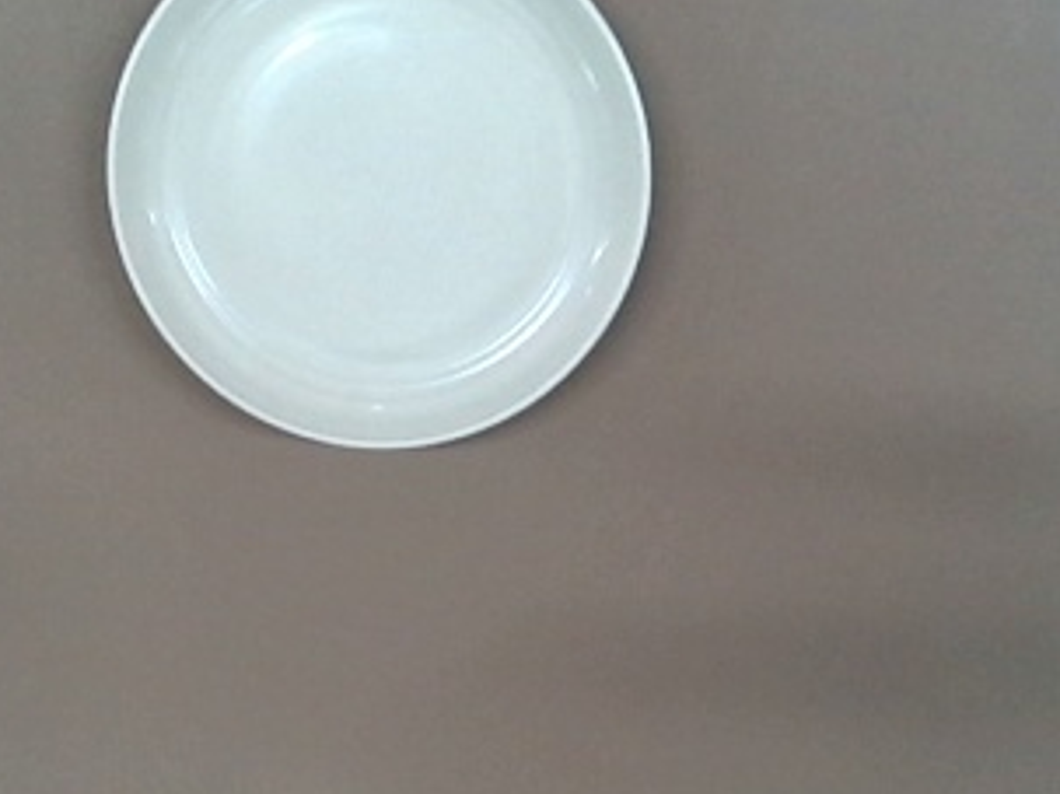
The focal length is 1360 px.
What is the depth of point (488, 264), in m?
0.524
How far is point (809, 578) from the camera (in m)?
0.568
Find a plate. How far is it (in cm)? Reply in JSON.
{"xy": [379, 145], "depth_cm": 51.0}
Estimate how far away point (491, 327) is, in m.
0.530
